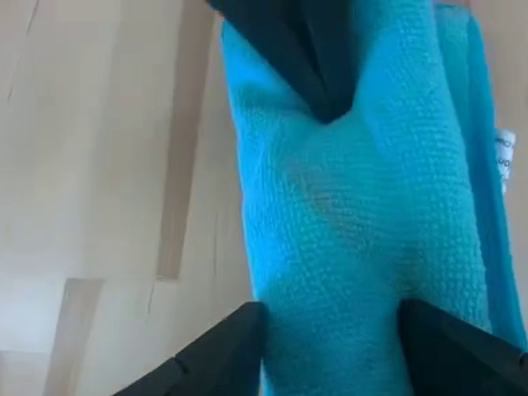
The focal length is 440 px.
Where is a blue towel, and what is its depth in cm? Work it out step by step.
Position in the image: (375, 222)
Opposite edges: (248, 254), (505, 227)
Span in pixels = sqrt((505 - 248)^2 + (254 - 227)^2) = 258 px
Physical span: about 5.8 cm
Distance = focal length * physical span / span in pixels = 440 * 5.8 / 258 = 9.9 cm
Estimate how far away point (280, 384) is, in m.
0.092
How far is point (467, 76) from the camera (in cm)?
10.7
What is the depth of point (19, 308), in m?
0.121
